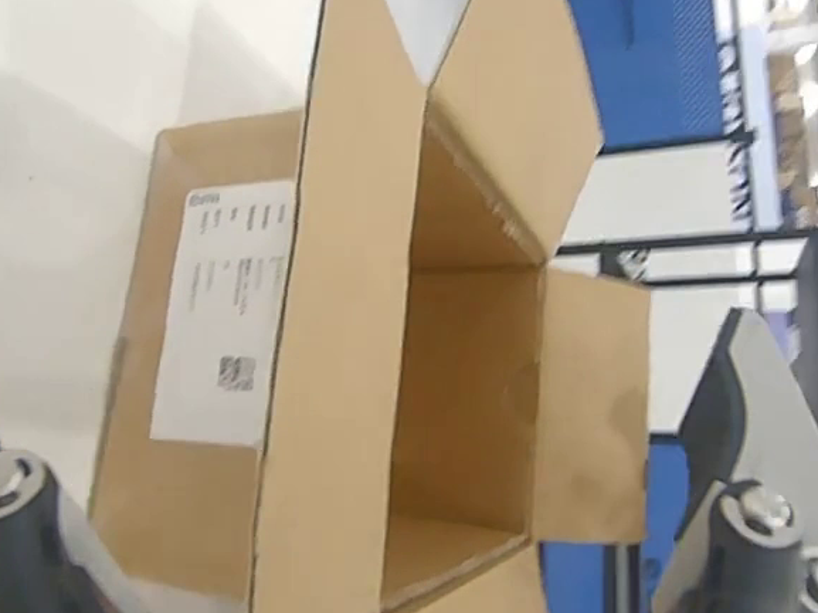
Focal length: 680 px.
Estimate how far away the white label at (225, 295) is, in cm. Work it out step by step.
True size ~ 12.7 cm
Opposite edges: (205, 442), (241, 184)
Size in pixels = sqrt((241 - 205)**2 + (442 - 184)**2) = 260 px
Depth = focal length * true size / size in pixels = 680 * 12.7 / 260 = 33.2 cm
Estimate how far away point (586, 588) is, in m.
3.016
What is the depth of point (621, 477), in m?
0.564
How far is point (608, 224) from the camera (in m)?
3.305
